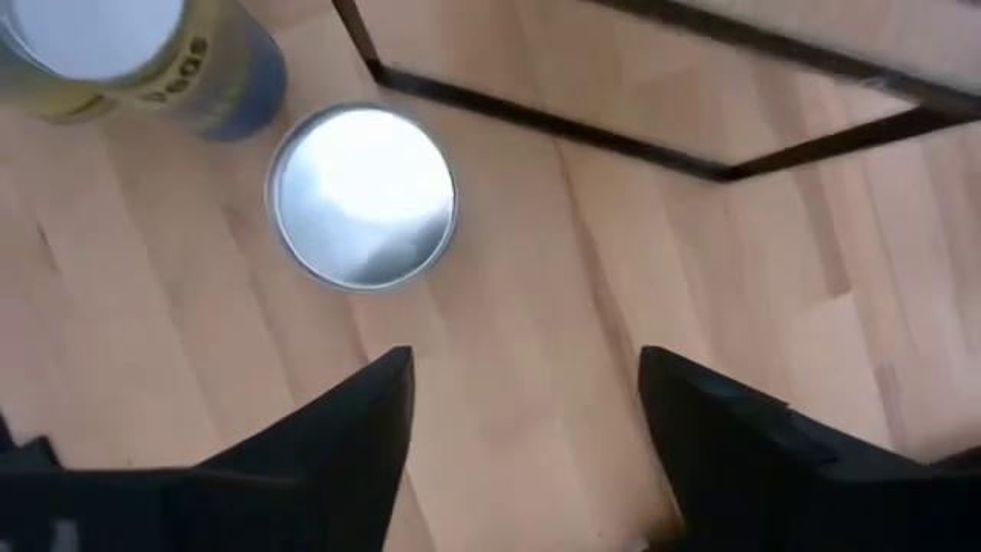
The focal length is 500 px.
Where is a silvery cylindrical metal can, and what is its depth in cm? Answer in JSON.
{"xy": [178, 55], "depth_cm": 17.5}
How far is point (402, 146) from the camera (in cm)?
17.4
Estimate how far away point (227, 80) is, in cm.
20.5
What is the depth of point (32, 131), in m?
0.256
